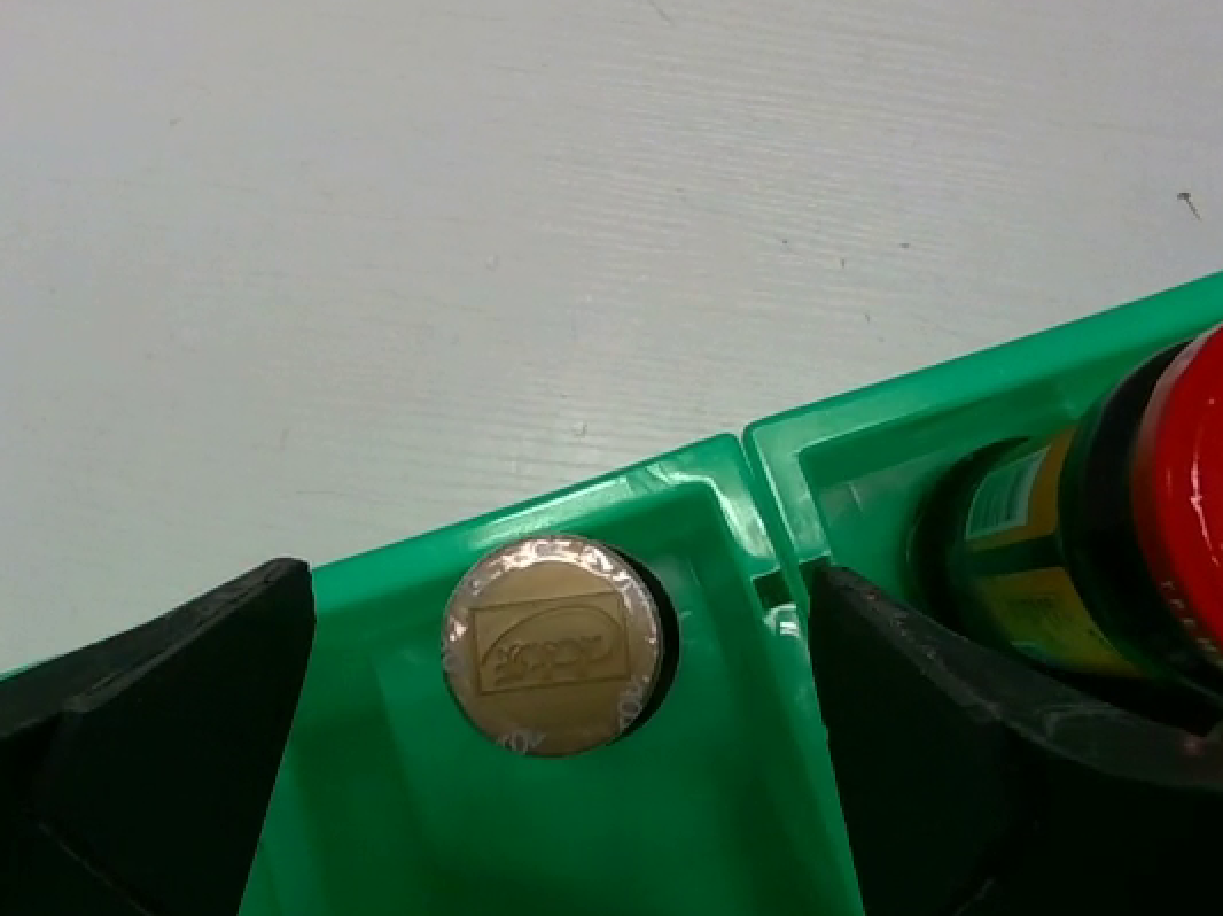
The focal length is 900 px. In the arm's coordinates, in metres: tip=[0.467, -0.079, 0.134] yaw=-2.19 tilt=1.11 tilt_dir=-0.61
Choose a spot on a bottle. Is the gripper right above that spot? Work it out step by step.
Bottle: at (1153, 540)
Spot straight below the gripper: (556, 580)
Error right in the picture ≈ 0.090 m
Error up in the picture ≈ 0.004 m
Picture right, in the arm's axes = (cos(yaw), sin(yaw)) = (cos(-2.19), sin(-2.19)) = (-0.580, -0.814)
Picture up, in the arm's axes = (-sin(yaw), cos(yaw)) = (0.814, -0.580)
Move = error right × picture right + error up × picture up = 0.090 × (-0.580, -0.814) + 0.004 × (0.814, -0.580) = (-0.049, -0.076) m
Target = tip + move = (0.467, -0.079) + (-0.049, -0.076) = (0.418, -0.155) m
Distance to move = √((-0.049)² + (-0.076)²) = 0.090 m
Lined up (within 0.02 m)? 0.090 ≥ 0.02, so no
